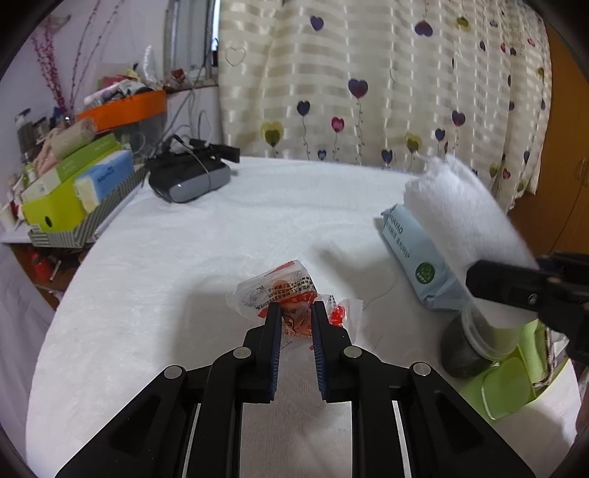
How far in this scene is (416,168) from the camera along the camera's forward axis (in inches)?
27.08

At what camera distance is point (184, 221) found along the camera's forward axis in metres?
0.30

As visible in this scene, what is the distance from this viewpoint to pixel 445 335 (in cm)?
17.6

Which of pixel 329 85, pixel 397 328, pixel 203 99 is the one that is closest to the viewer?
pixel 397 328

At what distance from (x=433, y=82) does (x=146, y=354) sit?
35.25 inches

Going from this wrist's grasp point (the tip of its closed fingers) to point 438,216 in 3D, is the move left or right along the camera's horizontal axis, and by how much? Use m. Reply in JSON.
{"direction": "right", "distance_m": 0.071}

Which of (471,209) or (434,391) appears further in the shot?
(471,209)

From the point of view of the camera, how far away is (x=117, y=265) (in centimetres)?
22.5

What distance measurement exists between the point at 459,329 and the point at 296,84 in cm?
62.0

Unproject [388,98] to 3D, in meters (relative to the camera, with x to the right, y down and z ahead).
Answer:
(0.270, -0.433, 0.500)

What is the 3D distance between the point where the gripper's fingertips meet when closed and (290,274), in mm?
21

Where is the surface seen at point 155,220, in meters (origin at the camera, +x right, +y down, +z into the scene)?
(-0.210, -0.045, 0.298)

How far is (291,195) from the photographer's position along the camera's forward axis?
0.37 m

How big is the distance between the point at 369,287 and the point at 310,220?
13.3cm

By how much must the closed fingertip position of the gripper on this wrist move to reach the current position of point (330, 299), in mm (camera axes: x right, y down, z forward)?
(23, -4, 4)

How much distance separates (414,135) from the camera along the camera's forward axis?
61.3 cm

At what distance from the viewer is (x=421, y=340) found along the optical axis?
0.599ft

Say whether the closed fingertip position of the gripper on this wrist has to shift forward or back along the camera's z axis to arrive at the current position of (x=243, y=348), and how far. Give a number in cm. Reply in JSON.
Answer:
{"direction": "back", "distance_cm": 5.1}

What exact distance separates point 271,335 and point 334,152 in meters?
0.67

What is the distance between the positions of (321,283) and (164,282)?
0.17 meters

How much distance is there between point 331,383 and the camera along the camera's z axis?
67mm

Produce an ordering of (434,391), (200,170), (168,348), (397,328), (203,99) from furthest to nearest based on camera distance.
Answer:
(203,99) > (200,170) > (397,328) > (168,348) > (434,391)

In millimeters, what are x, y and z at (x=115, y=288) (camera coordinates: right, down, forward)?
(-205, 45, 199)

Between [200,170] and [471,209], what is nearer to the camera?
[471,209]

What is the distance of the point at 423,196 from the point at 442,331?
0.17 m

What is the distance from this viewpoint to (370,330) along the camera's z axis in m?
0.19

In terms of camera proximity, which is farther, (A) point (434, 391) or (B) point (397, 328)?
(B) point (397, 328)
